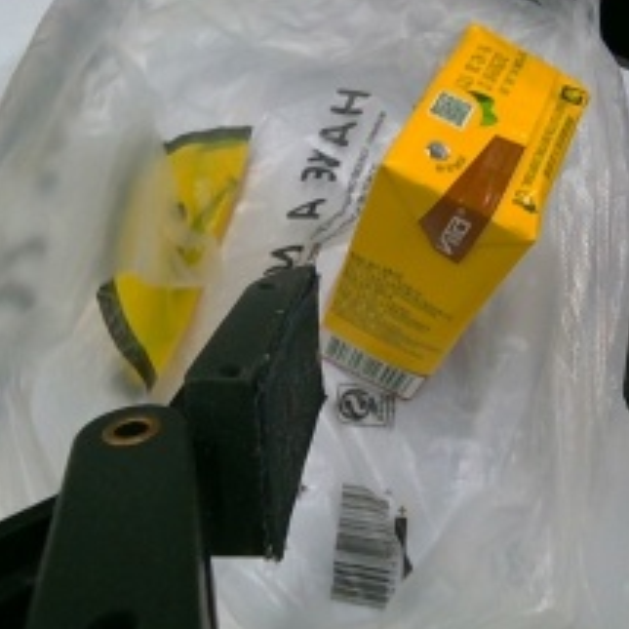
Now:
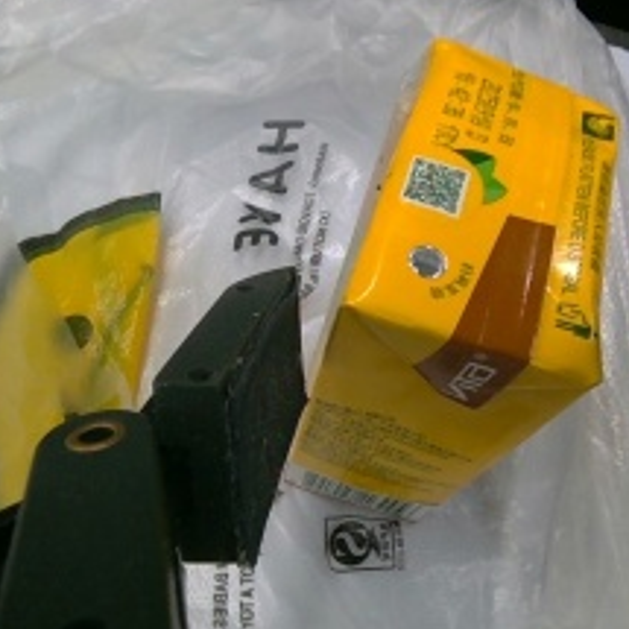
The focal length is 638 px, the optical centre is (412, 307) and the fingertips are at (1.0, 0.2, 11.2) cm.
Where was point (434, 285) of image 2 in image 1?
[438, 164]
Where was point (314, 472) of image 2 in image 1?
[337, 337]
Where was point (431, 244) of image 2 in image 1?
[442, 141]
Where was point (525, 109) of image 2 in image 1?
[521, 75]
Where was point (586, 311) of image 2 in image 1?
[534, 198]
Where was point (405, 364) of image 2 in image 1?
[413, 218]
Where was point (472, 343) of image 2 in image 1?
[456, 201]
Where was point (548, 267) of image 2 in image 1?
[515, 169]
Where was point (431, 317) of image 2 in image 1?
[433, 181]
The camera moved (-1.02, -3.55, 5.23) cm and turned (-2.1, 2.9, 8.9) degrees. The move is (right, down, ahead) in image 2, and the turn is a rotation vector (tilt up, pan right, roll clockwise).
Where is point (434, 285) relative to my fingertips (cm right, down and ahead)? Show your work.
In image 1: (438, 164)
Lens distortion: small
Corrected for the turn = (438, 164) rotated by (2.1, -2.9, -8.9) degrees = (381, 139)
Parallax in y = 139 - 285 = -146 px
Pixels from centre = 139 - 307 = -168 px
Depth = (focal length · move down - pixels from centre · move ahead) / parallax = (638 · (-3.55) - (-168) · 5.23) / (-146) = (-2264.9 - (-878.64)) / (-146) = -1386.26 / (-146) = 9.5 cm
Right of the camera = (x - centre x) · depth / focal length = (434 - 412) · 9.5 / 638 = 0.3 cm
Down from the camera = (y - centre y) · depth / focal length = (285 - 307) · 9.5 / 638 = -0.3 cm
Offset = (right, down, depth) - fingertips = (0.3, -0.3, 9.5) - (1.0, 0.2, 11.2) = (-0.7, -0.5, -1.7) cm
Between the fingers? maybe
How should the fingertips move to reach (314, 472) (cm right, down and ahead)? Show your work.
In image 1: (337, 337)
Lens distortion: small
Corrected for the turn = (337, 337) rotated by (2.1, -2.9, -8.9) degrees = (308, 328)
Parallax in y = 328 - 472 = -144 px
Pixels from centre = 328 - 307 = 21 px
Depth = (focal length · move down - pixels from centre · move ahead) / parallax = (638 · (-3.55) - 21 · 5.23) / (-144) = (-2264.9 - 109.83) / (-144) = -2374.73 / (-144) = 16.5 cm
Right of the camera = (x - centre x) · depth / focal length = (314 - 412) · 16.5 / 638 = -2.5 cm
Down from the camera = (y - centre y) · depth / focal length = (472 - 307) · 16.5 / 638 = 4.3 cm
Offset = (right, down, depth) - fingertips = (-2.5, 4.3, 16.5) - (1.0, 0.2, 11.2) = (-3.5, 4.1, 5.3) cm
Between the fingers? no
